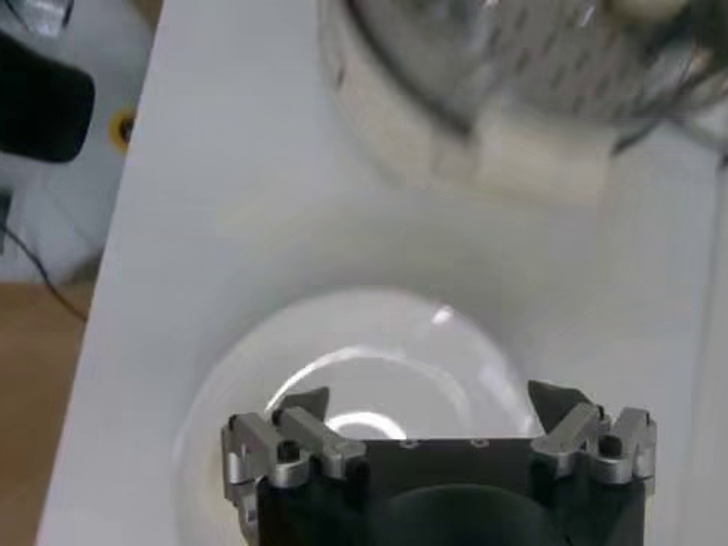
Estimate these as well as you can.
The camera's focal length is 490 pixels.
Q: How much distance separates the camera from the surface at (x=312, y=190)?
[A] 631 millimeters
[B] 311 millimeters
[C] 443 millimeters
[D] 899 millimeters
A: [C]
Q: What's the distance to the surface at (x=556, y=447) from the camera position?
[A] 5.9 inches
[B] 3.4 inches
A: [A]
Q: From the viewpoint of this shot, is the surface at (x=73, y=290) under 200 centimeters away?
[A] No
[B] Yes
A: [B]
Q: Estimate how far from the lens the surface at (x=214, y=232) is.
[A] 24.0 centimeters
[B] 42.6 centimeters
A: [B]
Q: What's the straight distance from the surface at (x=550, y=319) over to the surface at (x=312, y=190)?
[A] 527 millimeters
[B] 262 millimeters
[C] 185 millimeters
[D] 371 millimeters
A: [B]
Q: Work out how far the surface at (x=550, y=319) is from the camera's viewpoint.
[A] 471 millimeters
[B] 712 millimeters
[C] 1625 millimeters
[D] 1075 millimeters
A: [A]
